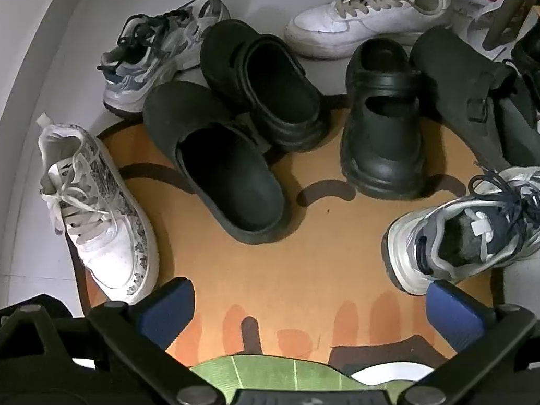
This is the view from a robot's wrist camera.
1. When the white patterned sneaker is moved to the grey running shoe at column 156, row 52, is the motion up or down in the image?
Up.
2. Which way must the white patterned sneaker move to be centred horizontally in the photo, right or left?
Right.
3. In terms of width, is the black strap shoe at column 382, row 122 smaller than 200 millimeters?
Yes.
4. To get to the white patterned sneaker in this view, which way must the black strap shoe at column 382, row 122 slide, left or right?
Left.
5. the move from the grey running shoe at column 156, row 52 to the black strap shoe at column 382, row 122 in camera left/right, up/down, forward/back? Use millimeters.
310 millimeters right, 119 millimeters down, 50 millimeters back.
